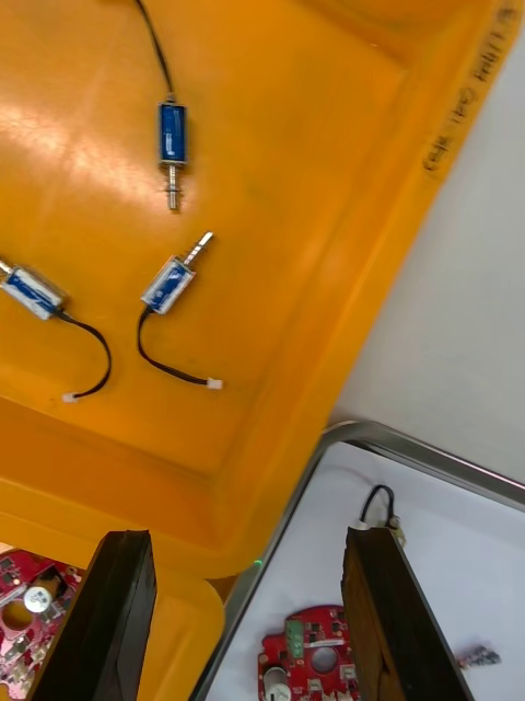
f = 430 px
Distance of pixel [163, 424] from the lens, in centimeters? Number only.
25.9

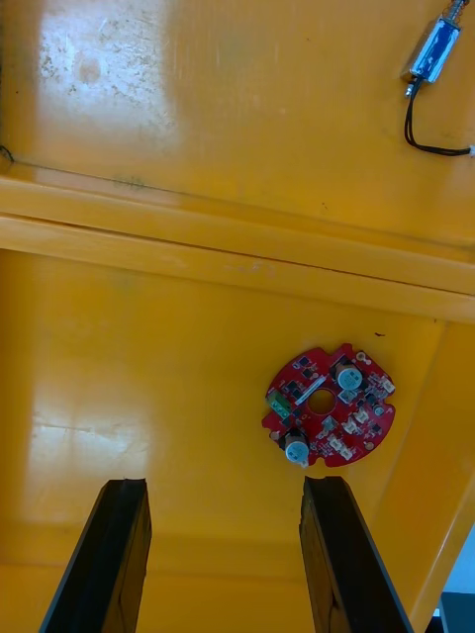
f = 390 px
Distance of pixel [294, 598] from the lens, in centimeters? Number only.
32.8

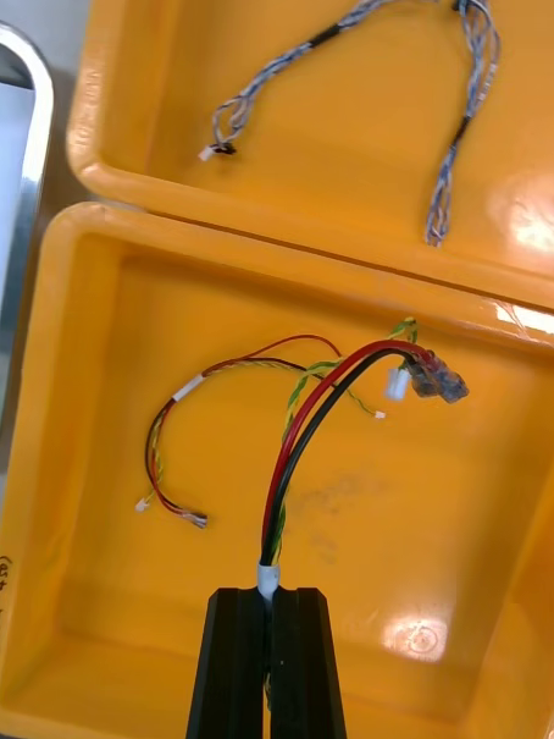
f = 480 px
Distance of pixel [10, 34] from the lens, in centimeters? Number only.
25.1

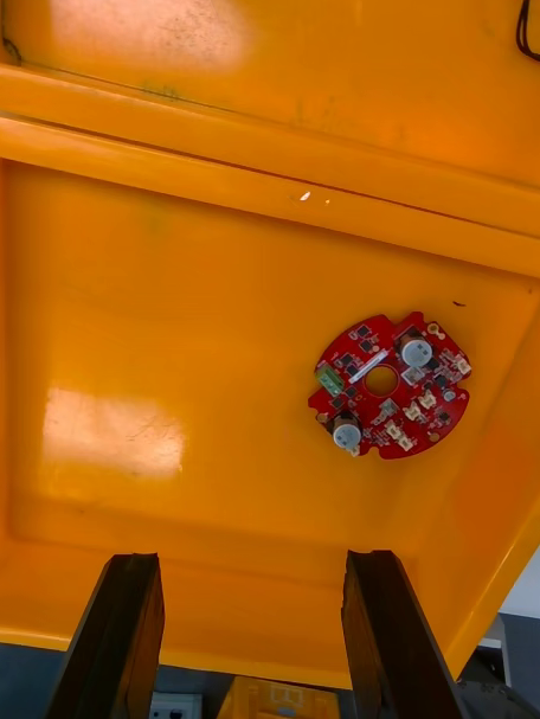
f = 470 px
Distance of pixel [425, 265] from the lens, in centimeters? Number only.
25.8

